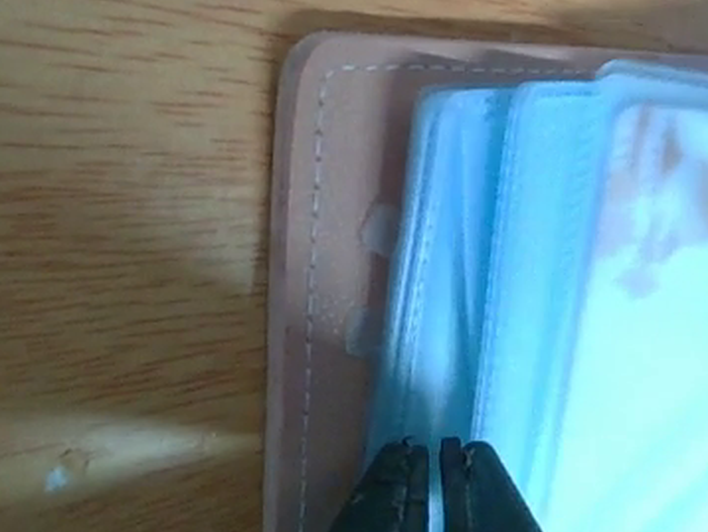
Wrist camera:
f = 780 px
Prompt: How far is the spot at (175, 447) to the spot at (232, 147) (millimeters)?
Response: Just about 33 millimeters.

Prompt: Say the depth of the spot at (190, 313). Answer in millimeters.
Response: 82 millimeters from the camera.

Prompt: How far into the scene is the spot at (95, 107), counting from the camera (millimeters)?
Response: 70 millimeters or so.

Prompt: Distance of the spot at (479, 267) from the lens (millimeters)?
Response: I'd say 92 millimeters.

